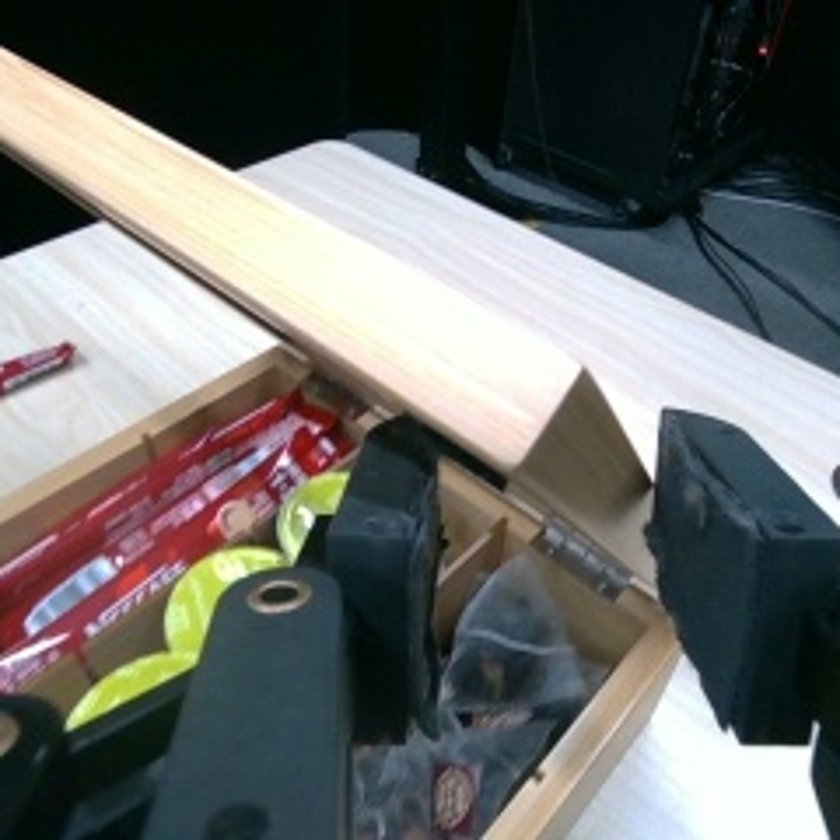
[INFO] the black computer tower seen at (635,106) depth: 66.9 in.
